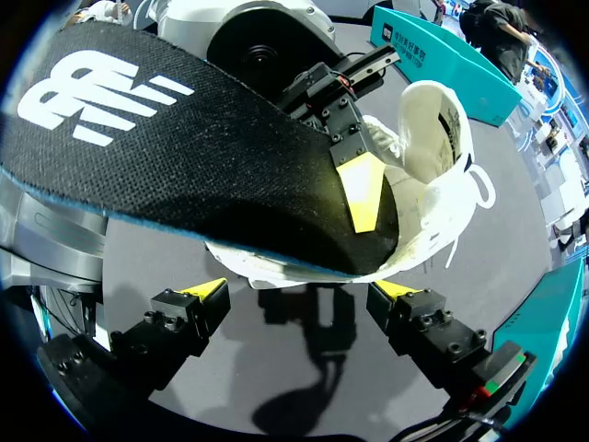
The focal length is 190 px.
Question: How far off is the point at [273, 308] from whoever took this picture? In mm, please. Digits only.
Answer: 178

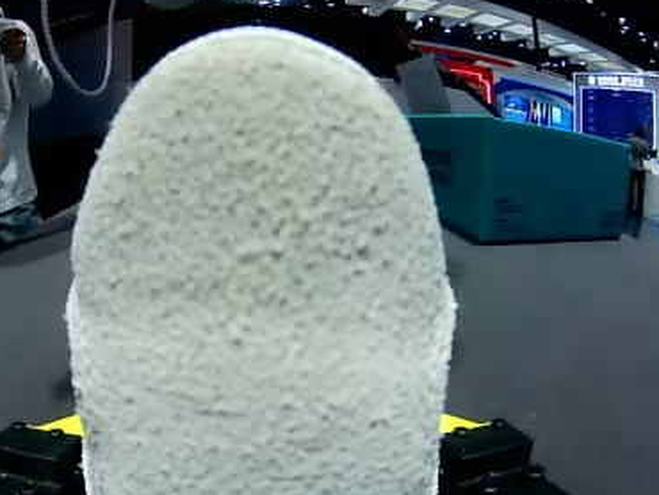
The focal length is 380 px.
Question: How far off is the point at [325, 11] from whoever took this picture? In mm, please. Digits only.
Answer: 2328

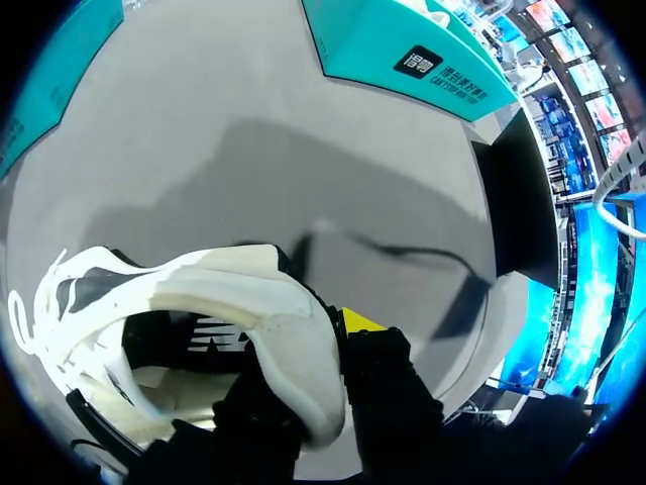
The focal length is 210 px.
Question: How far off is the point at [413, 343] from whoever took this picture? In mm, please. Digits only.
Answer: 230

